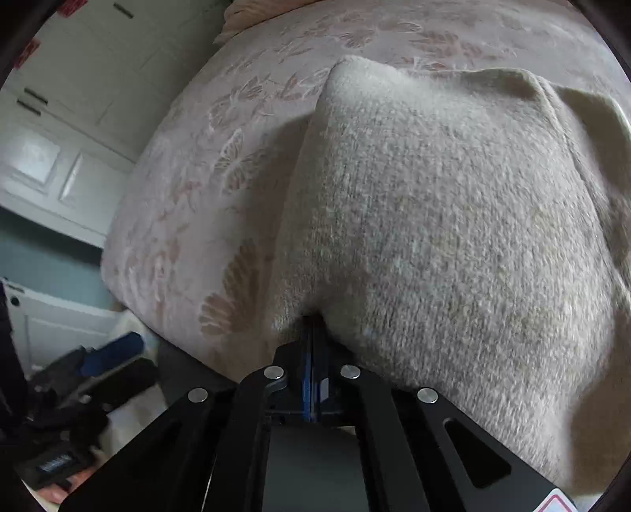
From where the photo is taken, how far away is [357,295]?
0.348 feet

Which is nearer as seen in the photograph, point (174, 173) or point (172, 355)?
point (172, 355)

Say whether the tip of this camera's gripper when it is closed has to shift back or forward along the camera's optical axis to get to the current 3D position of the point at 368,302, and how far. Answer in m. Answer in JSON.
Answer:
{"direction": "back", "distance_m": 0.028}

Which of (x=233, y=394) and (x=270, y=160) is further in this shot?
(x=270, y=160)

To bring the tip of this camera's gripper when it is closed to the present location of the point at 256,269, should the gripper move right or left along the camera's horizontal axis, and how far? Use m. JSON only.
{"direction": "left", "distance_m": 0.052}

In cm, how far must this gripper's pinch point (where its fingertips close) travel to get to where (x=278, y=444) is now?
12.5

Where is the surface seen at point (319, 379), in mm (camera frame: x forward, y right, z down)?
(80, 0, 41)

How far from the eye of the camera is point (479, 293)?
7.6 cm

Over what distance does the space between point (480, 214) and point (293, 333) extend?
0.370 ft

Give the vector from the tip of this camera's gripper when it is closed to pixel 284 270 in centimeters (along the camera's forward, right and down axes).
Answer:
(1.1, -2.1, -3.3)

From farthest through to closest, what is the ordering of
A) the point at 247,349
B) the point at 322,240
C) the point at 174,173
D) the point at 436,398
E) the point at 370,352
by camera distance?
1. the point at 174,173
2. the point at 247,349
3. the point at 322,240
4. the point at 370,352
5. the point at 436,398

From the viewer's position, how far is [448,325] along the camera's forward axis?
0.08 m

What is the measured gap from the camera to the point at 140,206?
388 millimetres

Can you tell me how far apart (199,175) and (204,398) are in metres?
0.31

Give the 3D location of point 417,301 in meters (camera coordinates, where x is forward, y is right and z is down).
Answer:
(0.089, 0.038, 0.014)

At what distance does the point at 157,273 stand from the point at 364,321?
1.010 feet

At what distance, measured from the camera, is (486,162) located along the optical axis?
8.9 cm

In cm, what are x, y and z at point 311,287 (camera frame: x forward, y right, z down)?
(12.6, -0.3, 1.2)

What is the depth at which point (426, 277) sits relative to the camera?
0.291 ft

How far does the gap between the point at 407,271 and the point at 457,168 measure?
55 millimetres

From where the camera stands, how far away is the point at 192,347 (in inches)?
8.90

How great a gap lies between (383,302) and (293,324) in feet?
0.19

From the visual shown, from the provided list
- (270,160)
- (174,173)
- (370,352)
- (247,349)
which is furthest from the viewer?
(174,173)

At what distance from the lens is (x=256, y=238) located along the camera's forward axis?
0.21 metres

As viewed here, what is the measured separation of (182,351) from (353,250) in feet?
0.82

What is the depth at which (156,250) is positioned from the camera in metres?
0.30

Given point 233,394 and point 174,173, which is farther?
point 174,173
